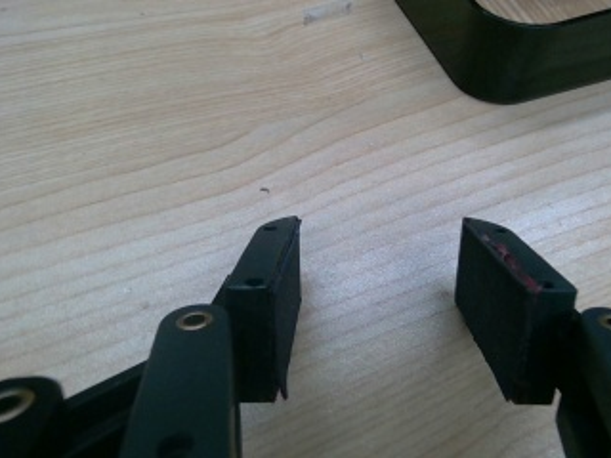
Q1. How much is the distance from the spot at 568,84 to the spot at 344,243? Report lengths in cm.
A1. 9.9 centimetres

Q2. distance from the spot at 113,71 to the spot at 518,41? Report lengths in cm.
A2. 14.2 centimetres

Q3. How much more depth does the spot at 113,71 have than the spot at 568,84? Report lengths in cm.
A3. 2.4 centimetres

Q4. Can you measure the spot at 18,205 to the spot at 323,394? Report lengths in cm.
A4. 10.8 centimetres

